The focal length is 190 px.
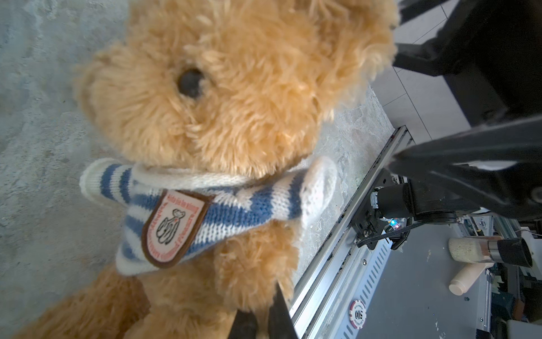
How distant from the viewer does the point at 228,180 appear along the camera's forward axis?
0.279ft

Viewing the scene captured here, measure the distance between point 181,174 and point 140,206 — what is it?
0.094 feet

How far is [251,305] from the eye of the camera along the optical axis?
0.072 m

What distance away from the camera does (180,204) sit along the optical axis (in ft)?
0.284

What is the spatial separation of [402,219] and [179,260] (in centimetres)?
52.6

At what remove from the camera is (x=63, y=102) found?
199 millimetres

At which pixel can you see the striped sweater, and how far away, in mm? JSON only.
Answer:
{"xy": [235, 205], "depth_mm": 84}

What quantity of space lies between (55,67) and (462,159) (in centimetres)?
34.3

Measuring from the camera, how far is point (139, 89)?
0.230 feet

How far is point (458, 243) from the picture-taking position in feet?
1.753

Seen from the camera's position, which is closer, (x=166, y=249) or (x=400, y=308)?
(x=166, y=249)

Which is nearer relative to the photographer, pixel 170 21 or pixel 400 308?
pixel 170 21

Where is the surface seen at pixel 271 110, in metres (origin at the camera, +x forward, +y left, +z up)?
(0.075, -0.004, 0.026)

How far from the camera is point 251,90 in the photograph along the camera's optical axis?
0.233 ft

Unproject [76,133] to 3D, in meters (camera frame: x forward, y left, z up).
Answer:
(0.198, 0.194, 0.047)

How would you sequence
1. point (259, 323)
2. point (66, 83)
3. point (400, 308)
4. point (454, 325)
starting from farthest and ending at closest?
1. point (454, 325)
2. point (400, 308)
3. point (66, 83)
4. point (259, 323)

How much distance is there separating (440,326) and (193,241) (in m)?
0.664

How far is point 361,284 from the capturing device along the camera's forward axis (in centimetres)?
34.9
